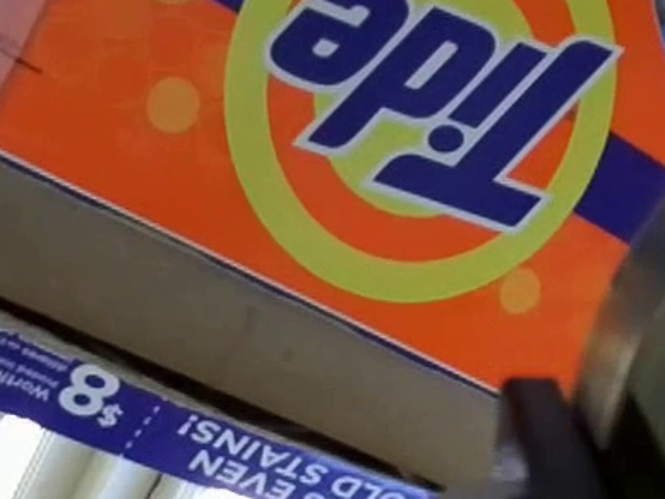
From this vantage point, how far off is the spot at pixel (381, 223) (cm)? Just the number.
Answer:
39.8
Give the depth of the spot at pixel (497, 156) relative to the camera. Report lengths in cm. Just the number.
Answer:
40.8
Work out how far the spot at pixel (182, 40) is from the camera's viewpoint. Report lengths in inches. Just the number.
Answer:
14.3
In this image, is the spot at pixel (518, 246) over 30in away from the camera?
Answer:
nope
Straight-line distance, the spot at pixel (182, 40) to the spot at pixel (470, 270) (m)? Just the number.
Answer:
0.121
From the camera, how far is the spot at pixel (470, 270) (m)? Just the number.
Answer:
0.412
